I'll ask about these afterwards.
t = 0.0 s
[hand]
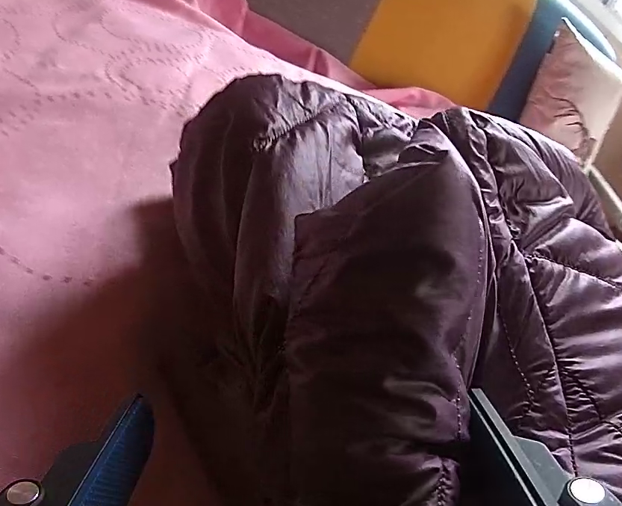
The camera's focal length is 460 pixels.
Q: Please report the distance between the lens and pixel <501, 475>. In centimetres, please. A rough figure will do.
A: 9 cm
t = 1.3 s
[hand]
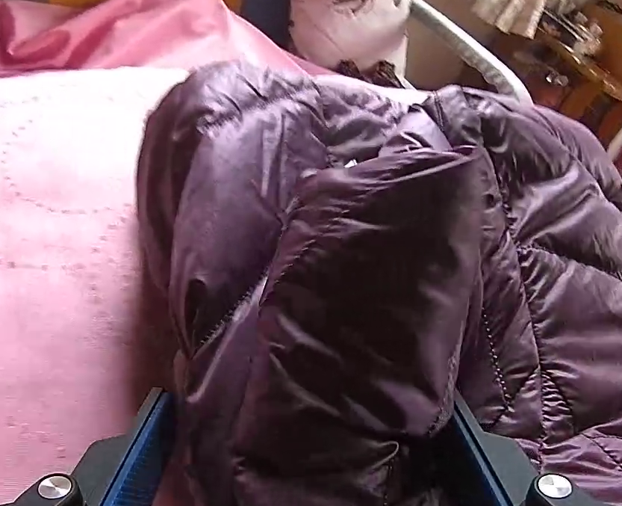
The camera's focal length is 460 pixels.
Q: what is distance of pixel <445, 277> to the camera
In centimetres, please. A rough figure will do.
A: 10 cm
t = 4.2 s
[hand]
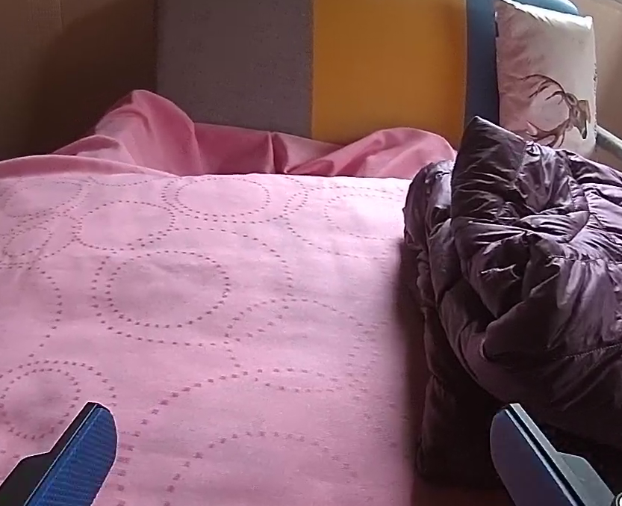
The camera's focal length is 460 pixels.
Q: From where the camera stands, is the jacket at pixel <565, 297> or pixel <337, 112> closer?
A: the jacket at pixel <565, 297>
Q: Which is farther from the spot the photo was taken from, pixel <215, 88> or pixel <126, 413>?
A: pixel <215, 88>
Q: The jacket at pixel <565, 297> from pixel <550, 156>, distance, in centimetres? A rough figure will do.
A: 17 cm
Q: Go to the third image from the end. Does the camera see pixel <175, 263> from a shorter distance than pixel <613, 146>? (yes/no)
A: yes
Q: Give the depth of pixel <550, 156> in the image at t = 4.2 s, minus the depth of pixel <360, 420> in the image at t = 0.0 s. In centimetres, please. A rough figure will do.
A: 19 cm
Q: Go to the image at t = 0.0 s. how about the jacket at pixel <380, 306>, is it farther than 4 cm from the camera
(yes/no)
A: yes
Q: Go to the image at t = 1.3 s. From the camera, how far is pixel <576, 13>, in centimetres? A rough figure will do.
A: 173 cm
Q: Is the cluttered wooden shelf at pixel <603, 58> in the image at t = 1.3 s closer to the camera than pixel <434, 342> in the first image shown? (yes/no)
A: no
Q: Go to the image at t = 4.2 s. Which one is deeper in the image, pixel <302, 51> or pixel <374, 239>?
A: pixel <302, 51>
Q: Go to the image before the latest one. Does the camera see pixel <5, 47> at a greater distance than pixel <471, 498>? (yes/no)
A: yes
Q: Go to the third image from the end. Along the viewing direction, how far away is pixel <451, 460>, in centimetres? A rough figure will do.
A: 10 cm
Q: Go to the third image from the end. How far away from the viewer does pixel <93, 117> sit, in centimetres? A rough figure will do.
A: 27 cm
